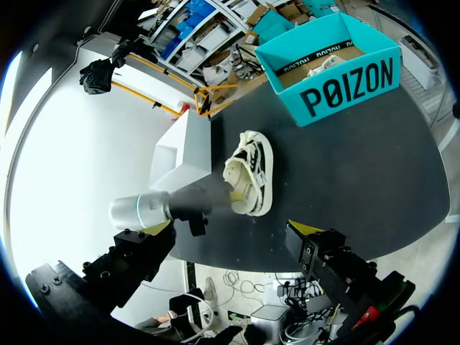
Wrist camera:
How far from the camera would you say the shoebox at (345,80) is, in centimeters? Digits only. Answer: 22.4
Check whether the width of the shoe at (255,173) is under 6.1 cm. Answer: no
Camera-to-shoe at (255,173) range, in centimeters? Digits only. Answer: 38.0
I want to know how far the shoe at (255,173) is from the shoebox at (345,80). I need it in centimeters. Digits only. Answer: 33.1
